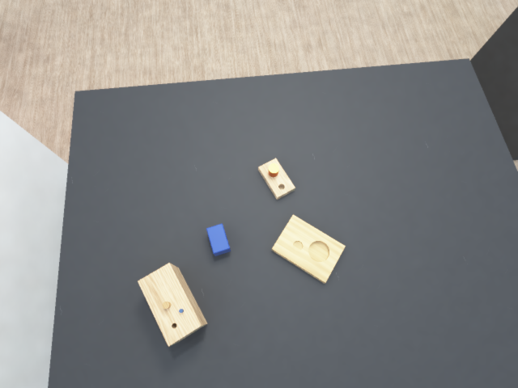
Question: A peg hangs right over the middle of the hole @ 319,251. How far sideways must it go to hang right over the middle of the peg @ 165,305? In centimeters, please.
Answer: 22 cm.

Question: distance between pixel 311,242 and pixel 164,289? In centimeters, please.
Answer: 22 cm.

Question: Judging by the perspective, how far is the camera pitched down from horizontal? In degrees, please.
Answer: 70 degrees.

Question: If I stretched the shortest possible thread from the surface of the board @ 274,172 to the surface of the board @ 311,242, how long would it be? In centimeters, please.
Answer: 4 cm.

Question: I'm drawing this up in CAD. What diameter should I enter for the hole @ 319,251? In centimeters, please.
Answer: 3 cm.

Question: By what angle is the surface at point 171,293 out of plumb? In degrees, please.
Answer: 90 degrees.

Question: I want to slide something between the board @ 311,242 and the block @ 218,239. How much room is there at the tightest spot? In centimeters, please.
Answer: 6 cm.

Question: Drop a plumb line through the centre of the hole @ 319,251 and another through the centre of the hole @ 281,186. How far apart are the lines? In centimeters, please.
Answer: 12 cm.

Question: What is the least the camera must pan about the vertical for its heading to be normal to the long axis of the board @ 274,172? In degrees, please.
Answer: 60 degrees.

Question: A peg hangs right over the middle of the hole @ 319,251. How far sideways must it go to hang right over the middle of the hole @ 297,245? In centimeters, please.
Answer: 3 cm.

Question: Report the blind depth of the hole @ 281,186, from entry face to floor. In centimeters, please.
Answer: 1 cm.

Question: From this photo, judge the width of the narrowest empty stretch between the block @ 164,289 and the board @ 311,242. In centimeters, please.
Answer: 13 cm.

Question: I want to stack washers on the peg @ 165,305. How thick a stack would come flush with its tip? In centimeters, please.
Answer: 1 cm.

